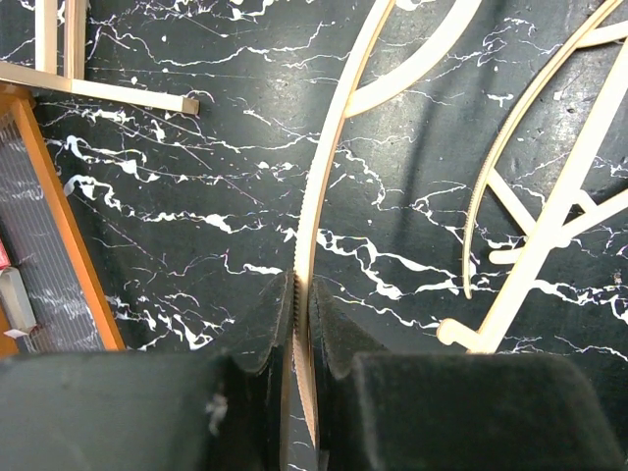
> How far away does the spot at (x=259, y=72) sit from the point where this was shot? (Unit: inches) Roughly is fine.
Estimated at 12 inches.
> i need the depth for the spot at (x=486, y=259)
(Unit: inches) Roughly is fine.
About 11 inches.
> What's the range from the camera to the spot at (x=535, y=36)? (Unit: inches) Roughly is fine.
Around 10 inches.
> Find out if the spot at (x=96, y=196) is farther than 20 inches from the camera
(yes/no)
No.
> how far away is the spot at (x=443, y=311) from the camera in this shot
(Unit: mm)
Close to 298 millimetres.
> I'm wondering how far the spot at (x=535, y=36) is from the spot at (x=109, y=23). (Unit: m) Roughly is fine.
That's roughly 0.36 metres.
